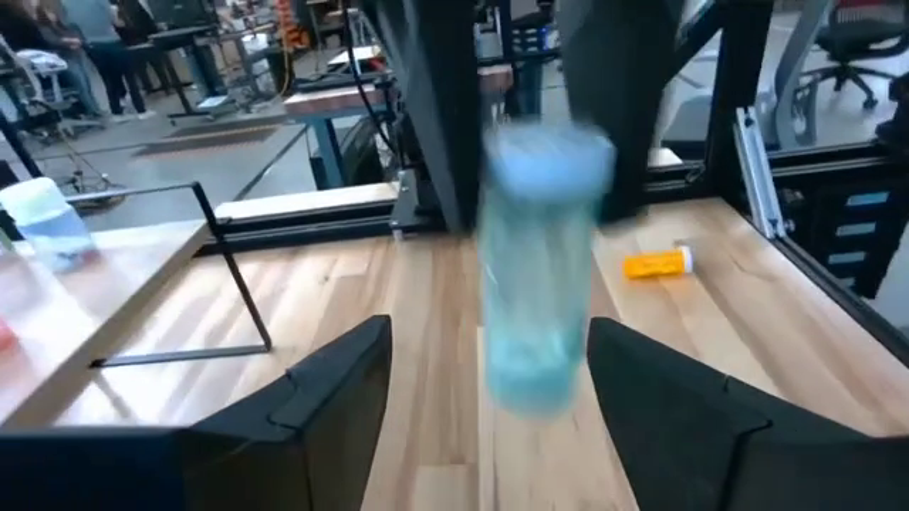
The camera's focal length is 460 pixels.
end effector tip to the white cap at (x=33, y=200) distance = 0.362 metres
the orange bottle at (x=673, y=261) separation from fingertips = 0.399 metres
